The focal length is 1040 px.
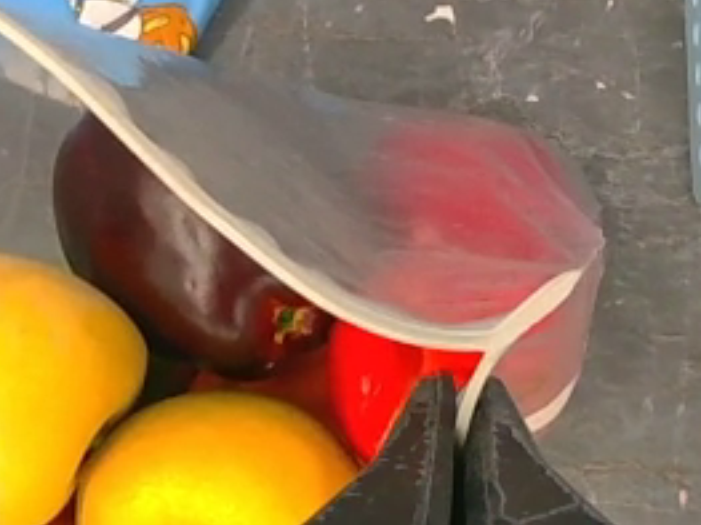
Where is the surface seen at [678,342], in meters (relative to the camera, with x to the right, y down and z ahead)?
(0.120, 0.029, 0.368)

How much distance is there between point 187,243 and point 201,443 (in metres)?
0.045

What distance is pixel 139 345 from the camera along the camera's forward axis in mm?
254

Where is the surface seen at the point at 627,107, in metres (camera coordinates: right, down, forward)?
(0.104, -0.058, 0.381)

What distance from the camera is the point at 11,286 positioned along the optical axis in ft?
0.782

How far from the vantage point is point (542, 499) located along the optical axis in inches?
3.80

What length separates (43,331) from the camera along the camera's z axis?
0.234m

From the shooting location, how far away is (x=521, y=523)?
90 millimetres

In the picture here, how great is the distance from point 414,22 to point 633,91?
0.282 feet

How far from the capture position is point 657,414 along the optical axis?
1.198ft

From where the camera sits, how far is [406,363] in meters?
0.240

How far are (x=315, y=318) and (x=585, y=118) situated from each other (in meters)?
0.170

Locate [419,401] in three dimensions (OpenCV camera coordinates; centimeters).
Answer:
(0.9, 1.8, 13.1)

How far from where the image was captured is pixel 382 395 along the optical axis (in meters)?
0.243

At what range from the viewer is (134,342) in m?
0.251

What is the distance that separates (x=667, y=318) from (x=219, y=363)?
0.607 ft
